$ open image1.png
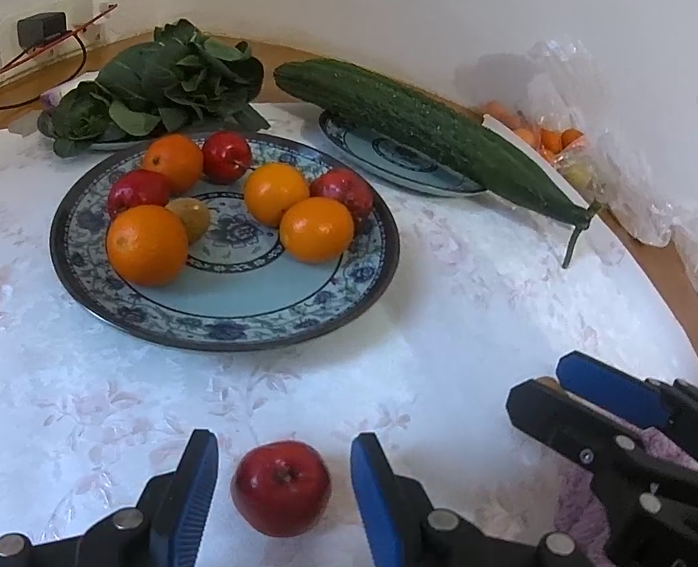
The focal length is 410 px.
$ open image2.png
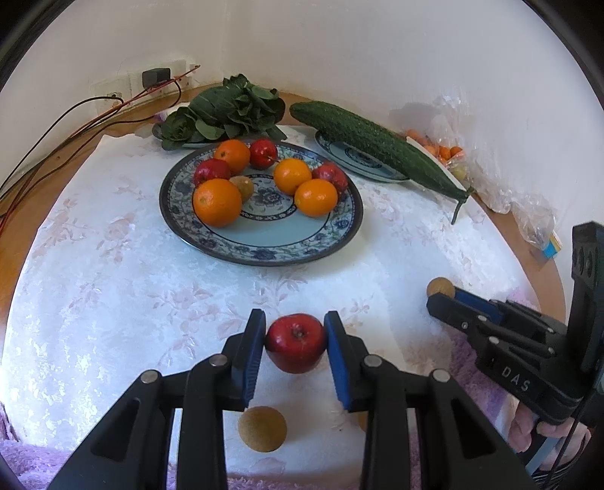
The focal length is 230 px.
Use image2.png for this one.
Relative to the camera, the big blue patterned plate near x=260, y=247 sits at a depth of 16 centimeters.
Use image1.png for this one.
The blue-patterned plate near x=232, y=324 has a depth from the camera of 16 centimeters.
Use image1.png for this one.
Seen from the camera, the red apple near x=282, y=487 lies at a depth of 10 centimeters.
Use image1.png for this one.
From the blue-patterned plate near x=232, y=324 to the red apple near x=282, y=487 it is 8 centimeters.
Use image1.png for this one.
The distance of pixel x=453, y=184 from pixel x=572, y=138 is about 24 centimeters.
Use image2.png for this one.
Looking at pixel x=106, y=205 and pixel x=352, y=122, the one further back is pixel x=352, y=122.
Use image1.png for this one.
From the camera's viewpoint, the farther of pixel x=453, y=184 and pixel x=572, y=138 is pixel x=572, y=138.
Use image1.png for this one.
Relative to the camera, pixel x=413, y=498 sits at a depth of 8 centimeters.
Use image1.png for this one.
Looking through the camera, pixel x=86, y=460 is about 11 centimeters away.
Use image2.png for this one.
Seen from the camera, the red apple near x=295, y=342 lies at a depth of 10 centimeters.
